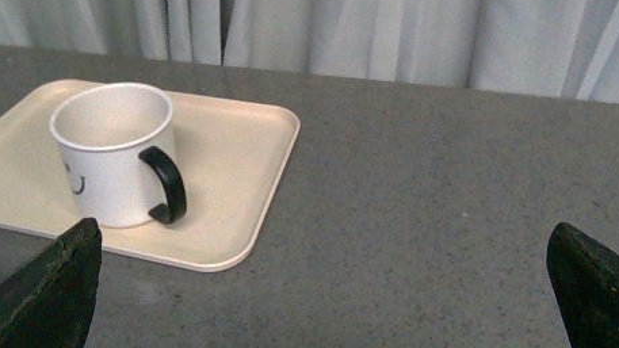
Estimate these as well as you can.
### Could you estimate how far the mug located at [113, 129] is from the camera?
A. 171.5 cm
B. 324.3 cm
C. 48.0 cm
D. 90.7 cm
C

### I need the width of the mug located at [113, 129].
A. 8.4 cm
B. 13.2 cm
A

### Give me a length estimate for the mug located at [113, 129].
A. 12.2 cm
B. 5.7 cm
A

